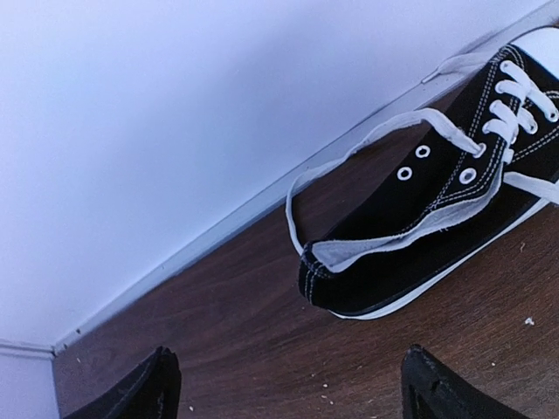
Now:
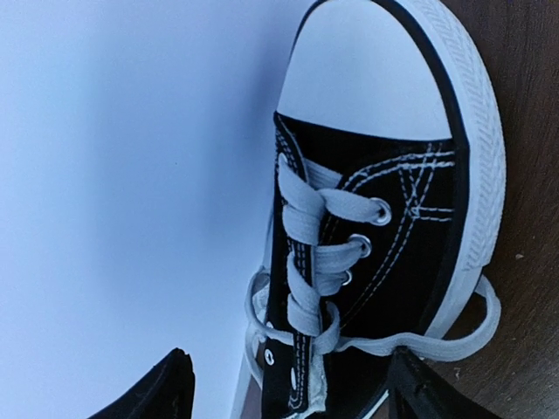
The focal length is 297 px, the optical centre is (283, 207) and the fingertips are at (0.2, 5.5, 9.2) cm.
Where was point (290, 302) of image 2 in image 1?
[497, 121]
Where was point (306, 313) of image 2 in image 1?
[508, 129]
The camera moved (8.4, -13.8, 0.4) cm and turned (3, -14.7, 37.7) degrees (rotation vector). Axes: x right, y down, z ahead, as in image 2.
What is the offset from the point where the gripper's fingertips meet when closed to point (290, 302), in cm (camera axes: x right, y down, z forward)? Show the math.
Match in image 1: (497, 121)
Lens distortion: too large to triangulate
Depth ≈ 9.2 cm
Right of the camera = (x - centre x) * depth / focal length = (290 - 283) * 9.2 / 297 = 0.2 cm
Down from the camera = (y - centre y) * depth / focal length = (302 - 207) * 9.2 / 297 = 2.9 cm
Offset = (right, down, depth) - fingertips = (0.2, 2.9, 9.2) - (0.2, 5.5, 9.2) = (0.0, -2.6, 0.0) cm
Would the fingertips close on that exact spot? no
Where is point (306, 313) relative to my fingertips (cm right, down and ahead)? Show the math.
Match in image 1: (508, 129)
Lens distortion: too large to triangulate
Depth ≈ 8.9 cm
Right of the camera = (x - centre x) * depth / focal length = (306 - 283) * 8.9 / 297 = 0.7 cm
Down from the camera = (y - centre y) * depth / focal length = (313 - 207) * 8.9 / 297 = 3.2 cm
Offset = (right, down, depth) - fingertips = (0.7, 3.2, 8.9) - (0.2, 5.5, 9.2) = (0.5, -2.3, -0.3) cm
Would the fingertips close on that exact spot? no
